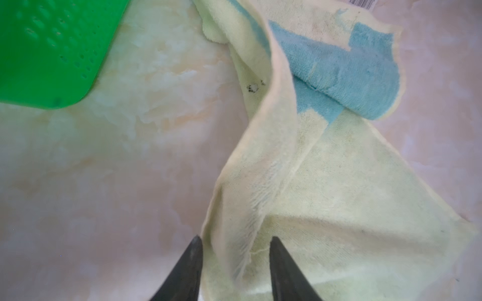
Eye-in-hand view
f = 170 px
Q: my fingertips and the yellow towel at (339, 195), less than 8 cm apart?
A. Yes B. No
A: B. No
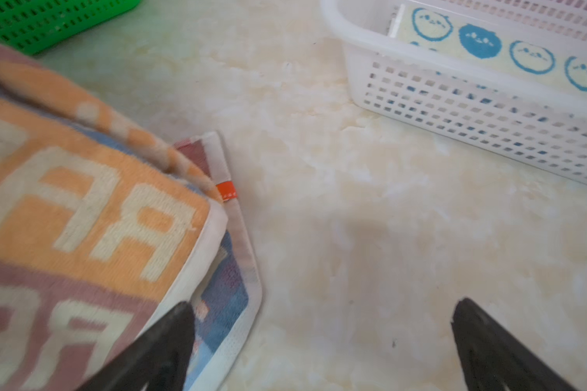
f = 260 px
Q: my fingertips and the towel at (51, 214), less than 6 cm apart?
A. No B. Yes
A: A. No
